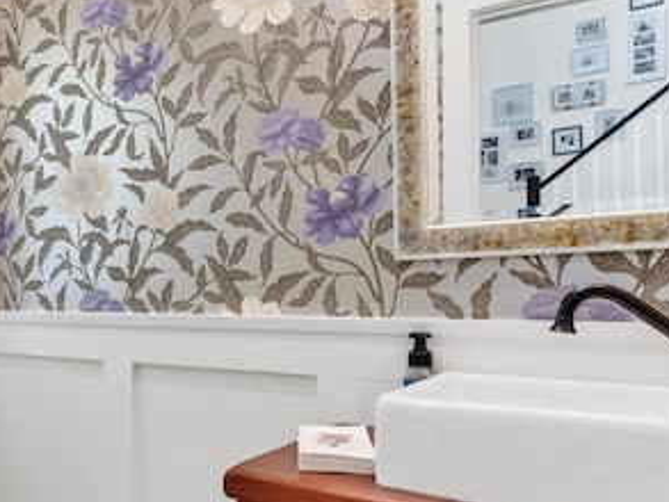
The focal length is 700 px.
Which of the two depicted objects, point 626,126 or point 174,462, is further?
point 174,462

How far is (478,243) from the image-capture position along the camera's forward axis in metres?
1.28

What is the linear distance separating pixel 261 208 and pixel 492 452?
759 millimetres

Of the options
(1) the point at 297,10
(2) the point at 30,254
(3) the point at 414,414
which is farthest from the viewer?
(2) the point at 30,254

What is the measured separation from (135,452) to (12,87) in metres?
1.04

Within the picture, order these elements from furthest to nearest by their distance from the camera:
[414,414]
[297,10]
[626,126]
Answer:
[297,10]
[626,126]
[414,414]

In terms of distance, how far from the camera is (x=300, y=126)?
143cm

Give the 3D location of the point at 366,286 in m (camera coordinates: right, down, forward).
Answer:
(0.05, 0.07, 1.37)

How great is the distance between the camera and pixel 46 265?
172cm

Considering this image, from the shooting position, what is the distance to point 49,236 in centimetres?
172

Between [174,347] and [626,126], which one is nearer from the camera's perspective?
[626,126]

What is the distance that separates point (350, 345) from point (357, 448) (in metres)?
0.36

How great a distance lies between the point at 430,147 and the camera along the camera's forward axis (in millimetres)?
1317

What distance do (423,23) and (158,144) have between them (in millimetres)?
637

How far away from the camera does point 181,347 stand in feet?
4.97

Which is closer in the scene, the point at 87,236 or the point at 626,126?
the point at 626,126

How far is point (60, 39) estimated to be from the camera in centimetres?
172

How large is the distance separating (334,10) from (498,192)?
484mm

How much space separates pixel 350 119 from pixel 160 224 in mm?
503

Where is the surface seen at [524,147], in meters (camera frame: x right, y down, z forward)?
(0.31, -0.18, 1.26)

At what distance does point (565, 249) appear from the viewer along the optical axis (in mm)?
1228

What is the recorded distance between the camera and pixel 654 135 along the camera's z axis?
3.90ft

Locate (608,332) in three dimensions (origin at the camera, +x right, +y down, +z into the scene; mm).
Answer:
(415, 128, 1185)
